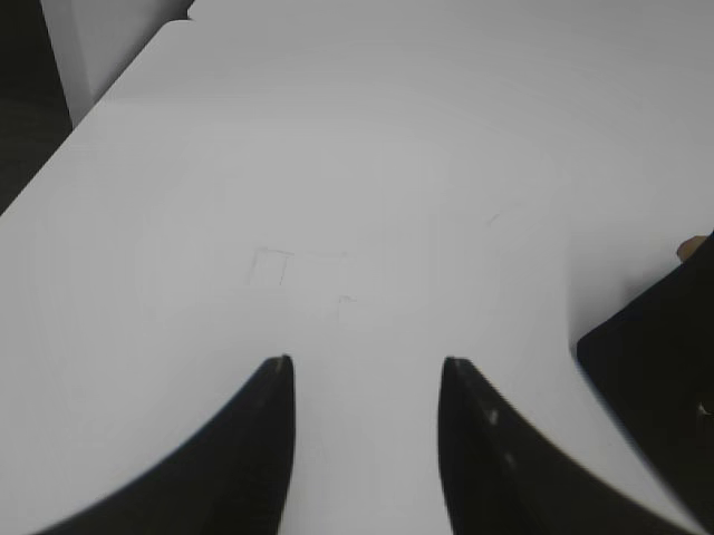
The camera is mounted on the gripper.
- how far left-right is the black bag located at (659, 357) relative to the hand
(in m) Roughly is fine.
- 0.17 m right
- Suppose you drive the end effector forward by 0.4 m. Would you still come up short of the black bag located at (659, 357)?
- nope
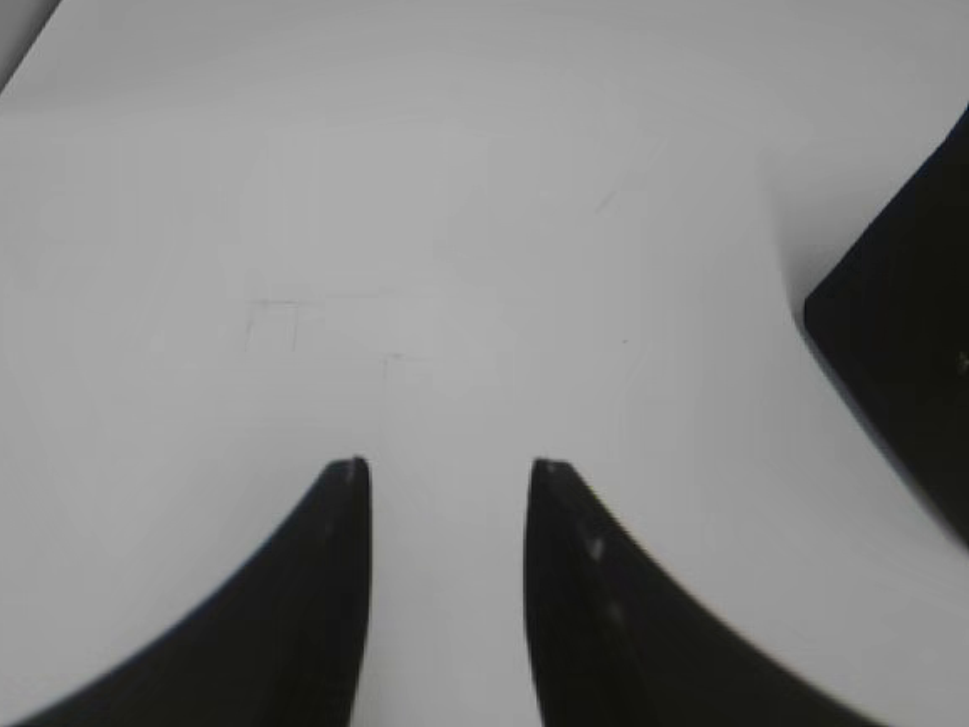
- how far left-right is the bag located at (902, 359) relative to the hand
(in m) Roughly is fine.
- 0.18 m right
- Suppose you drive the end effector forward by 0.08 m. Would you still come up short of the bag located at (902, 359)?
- yep
